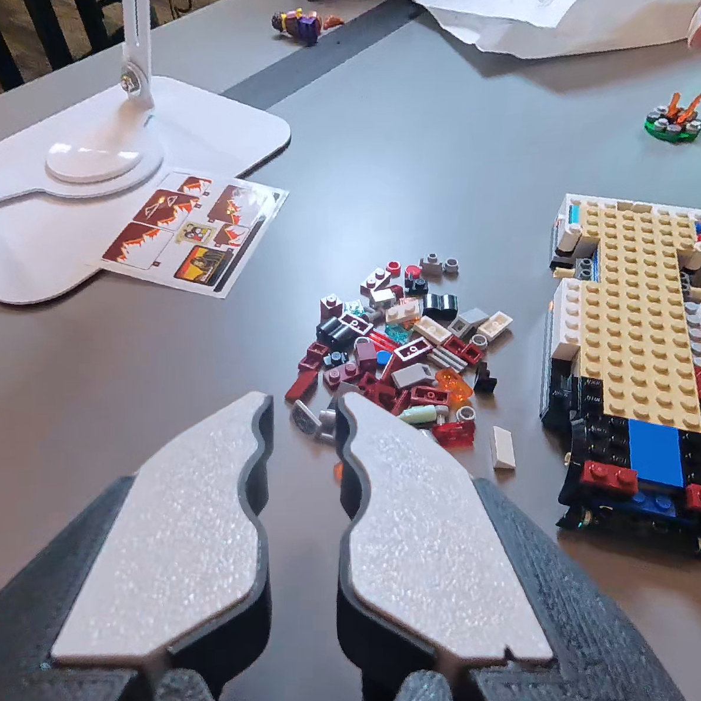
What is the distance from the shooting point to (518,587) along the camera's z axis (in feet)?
0.231

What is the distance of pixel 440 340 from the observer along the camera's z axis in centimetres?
22.3

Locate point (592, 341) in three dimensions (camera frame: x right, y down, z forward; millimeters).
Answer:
(96, 0, 203)

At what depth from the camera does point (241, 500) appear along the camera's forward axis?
0.276ft

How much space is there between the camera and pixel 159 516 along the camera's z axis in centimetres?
7.8

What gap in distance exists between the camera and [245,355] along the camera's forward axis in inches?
8.69

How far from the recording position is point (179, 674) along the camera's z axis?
5.2 centimetres

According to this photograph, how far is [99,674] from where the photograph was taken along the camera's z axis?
5.2 cm

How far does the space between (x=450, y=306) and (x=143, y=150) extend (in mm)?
230

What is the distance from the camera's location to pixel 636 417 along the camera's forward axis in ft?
0.591

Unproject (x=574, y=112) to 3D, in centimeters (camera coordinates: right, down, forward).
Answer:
(15.1, -15.5, 37.6)

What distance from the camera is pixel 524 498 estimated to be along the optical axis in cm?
17.6

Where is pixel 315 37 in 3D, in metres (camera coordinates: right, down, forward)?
(-0.034, -0.257, 0.458)

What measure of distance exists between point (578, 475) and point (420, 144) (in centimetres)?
25.7
